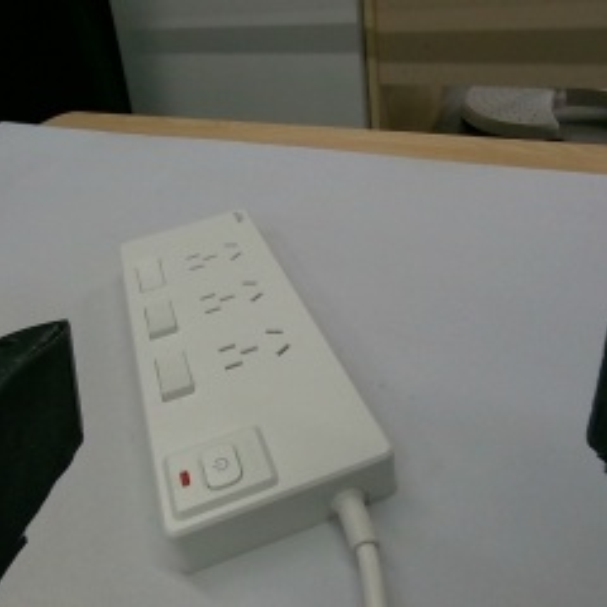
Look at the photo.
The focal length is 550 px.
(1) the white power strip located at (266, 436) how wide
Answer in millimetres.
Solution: 83 mm
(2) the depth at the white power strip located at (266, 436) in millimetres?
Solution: 210 mm
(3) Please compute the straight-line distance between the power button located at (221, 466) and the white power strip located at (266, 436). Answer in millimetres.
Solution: 22 mm
